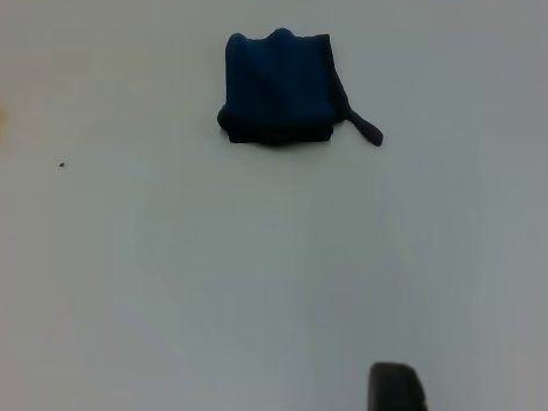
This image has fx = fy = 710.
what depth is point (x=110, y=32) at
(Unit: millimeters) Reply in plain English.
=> Point (x=110, y=32) has a depth from the camera of 658 millimeters.
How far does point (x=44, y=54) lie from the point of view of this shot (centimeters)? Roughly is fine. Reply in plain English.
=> The camera sees point (x=44, y=54) at a depth of 65 centimeters.
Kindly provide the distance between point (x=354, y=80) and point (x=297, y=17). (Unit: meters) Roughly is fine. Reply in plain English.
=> distance from point (x=354, y=80) to point (x=297, y=17) is roughly 0.09 meters
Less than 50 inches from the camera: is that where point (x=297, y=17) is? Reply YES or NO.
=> YES
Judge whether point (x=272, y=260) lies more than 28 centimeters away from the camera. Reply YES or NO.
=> YES
